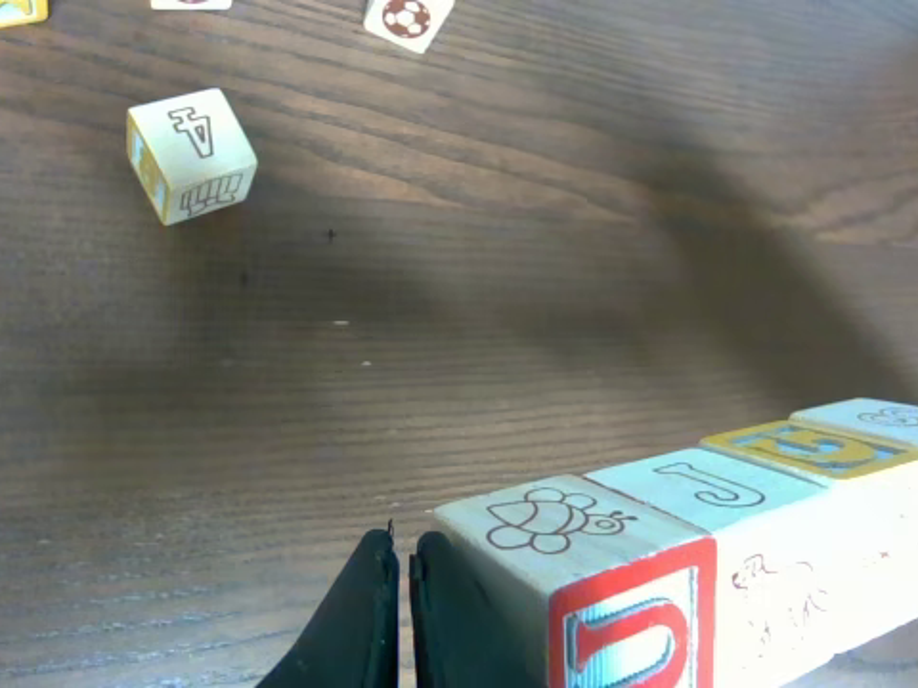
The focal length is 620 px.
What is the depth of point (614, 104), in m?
0.322
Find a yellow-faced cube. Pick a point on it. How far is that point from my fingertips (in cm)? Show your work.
Where the fingertips would meet: at (401, 565), depth: about 9.5 cm
Yellow-faced cube: at (194, 159), depth: about 19.1 cm
Ahead = object depth - fingertip depth = 19.1 - 9.5 = 9.6 cm
Right of the fingertips: about -6.5 cm
Down from the fingertips: about -9.1 cm
Straight-line distance = sqrt(ahead^2 + right^2 + down^2) = sqrt(9.6^2 + (-6.5)^2 + (-9.1)^2) = 14.7 cm
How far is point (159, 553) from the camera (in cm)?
18.6
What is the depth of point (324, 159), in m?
0.244
